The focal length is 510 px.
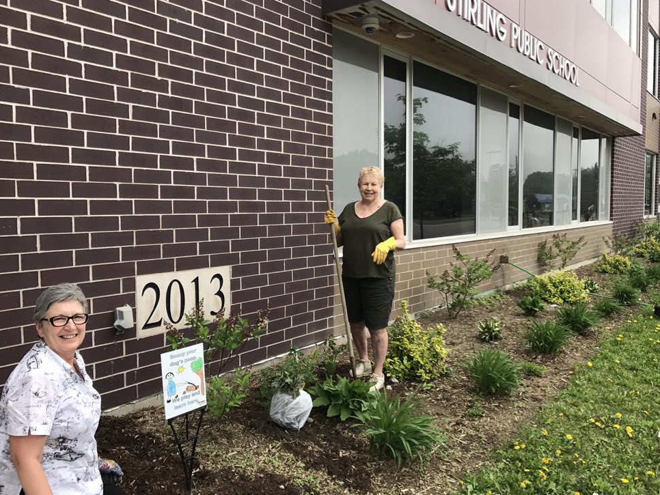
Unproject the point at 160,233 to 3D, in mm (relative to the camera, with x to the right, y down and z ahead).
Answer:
(-1292, -109, 3908)

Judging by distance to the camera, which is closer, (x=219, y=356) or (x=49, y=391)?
(x=49, y=391)

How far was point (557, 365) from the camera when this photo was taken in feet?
17.2

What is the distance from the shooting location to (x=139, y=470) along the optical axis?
2922 mm

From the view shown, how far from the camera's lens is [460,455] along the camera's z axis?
340 cm

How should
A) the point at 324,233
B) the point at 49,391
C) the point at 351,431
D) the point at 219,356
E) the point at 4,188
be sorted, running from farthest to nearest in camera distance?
the point at 324,233 > the point at 219,356 > the point at 351,431 > the point at 4,188 > the point at 49,391

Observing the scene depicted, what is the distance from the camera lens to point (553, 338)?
18.0ft

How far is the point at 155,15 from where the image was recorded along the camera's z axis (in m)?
3.78

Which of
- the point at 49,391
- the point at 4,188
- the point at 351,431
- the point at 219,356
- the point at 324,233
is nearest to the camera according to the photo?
the point at 49,391

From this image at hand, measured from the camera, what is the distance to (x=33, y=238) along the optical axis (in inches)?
125

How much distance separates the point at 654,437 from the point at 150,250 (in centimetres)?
391

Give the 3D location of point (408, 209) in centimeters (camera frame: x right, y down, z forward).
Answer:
(109, -53, 704)

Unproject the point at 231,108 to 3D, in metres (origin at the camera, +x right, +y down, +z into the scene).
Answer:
(-0.85, -1.20, 4.41)

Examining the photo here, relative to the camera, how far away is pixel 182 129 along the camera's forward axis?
13.1ft

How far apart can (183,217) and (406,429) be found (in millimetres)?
2315

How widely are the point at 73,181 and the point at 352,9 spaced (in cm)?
325

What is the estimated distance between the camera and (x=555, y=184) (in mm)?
11678

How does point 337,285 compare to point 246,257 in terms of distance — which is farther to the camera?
point 337,285

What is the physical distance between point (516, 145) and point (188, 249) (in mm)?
7763

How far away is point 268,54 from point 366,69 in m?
1.76

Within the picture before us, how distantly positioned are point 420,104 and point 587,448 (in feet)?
16.7

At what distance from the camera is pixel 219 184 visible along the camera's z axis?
4.34 meters

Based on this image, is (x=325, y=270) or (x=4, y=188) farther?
(x=325, y=270)
